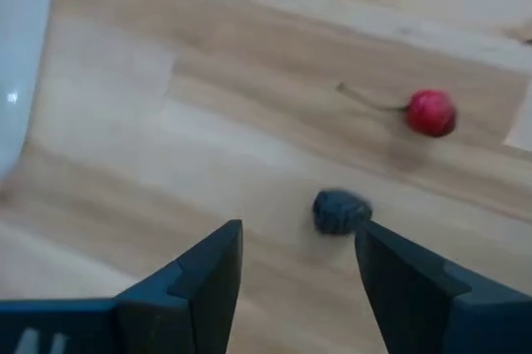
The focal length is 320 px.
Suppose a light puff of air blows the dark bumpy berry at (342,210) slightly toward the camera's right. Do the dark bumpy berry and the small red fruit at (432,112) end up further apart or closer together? closer together
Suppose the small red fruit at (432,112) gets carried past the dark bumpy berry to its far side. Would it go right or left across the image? left
